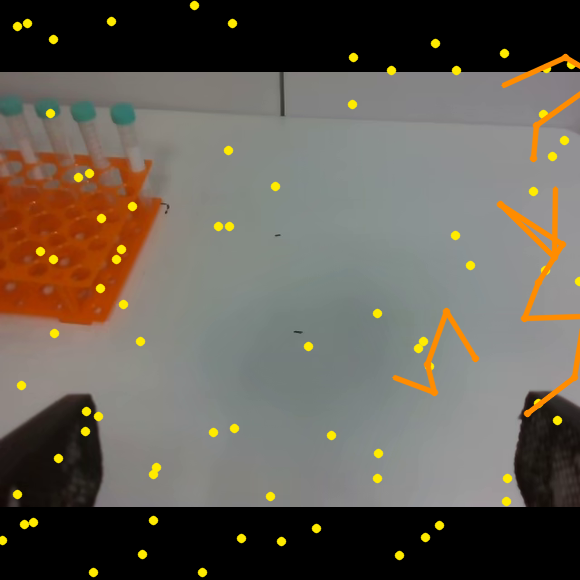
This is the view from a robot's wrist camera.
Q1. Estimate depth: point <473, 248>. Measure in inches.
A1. 21.5 inches

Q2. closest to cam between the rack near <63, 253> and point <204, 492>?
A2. point <204, 492>

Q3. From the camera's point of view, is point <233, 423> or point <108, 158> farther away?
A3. point <108, 158>

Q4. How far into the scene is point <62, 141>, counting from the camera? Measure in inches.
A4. 20.2 inches

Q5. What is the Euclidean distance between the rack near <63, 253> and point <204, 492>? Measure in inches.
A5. 9.1 inches

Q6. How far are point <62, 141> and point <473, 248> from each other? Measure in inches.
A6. 15.8 inches

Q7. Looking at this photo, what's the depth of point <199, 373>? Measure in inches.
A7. 17.5 inches

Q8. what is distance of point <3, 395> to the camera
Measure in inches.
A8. 16.9 inches

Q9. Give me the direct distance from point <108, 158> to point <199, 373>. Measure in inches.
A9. 9.1 inches

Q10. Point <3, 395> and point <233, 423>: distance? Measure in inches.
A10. 7.1 inches

